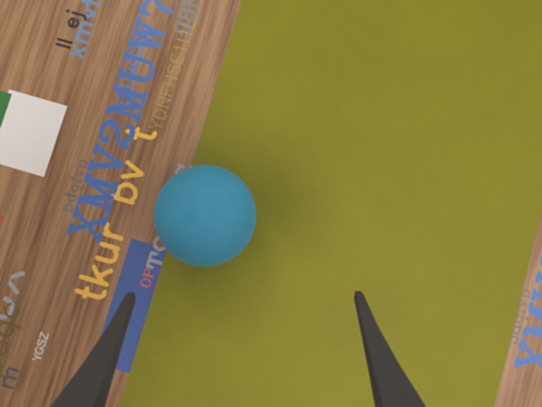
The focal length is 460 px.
left or right from the jaws to the ball: left
TCP lateral offset to point (464, 141) (inches; count right as positive): 5.2
distance from camera to point (464, 141) (inches): 11.4
point (397, 210) lateral side vs the fingertips: right
L/R offset from the fingertips to point (185, 178) (inches; use signs: + is right): -1.4
point (185, 178) forward distance from tips along the tool axis (inches): 3.7
point (397, 210) distance along gripper axis (inches): 4.8
